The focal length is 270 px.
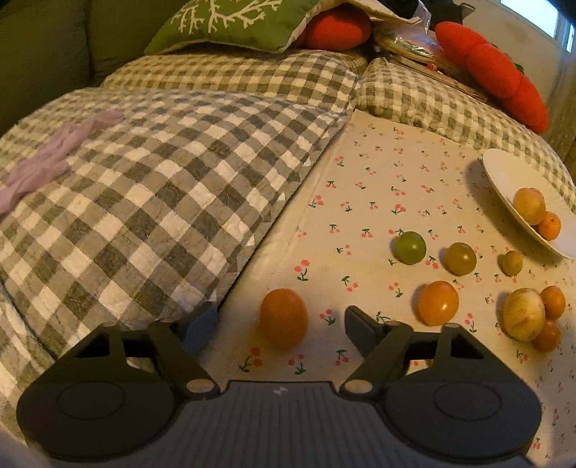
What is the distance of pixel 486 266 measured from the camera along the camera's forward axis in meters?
0.213

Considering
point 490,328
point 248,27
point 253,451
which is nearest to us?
point 253,451

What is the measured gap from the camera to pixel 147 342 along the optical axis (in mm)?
86

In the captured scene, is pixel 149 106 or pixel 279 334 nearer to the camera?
pixel 279 334

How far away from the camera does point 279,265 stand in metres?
0.207

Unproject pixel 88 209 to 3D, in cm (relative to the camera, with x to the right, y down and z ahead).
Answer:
(-12.6, -2.4, 14.2)

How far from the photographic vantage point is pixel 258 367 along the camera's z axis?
0.159 m

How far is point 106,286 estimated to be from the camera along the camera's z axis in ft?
0.417

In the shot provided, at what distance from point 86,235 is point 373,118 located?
1.351ft

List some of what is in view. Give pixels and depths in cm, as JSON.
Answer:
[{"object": "orange fruit", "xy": [283, 318], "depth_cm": 15.6}, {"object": "cherry-print cloth", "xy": [378, 187], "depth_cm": 27.4}]

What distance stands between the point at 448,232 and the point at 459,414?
9.59 inches

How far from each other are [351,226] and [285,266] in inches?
2.99

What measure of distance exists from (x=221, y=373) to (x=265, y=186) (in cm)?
14.4

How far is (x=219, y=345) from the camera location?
167 mm

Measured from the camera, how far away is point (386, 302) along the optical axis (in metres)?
0.191

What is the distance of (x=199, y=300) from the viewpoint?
0.158m

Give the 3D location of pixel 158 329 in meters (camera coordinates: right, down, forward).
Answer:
(-0.045, 0.031, 0.089)

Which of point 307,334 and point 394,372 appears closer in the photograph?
point 394,372
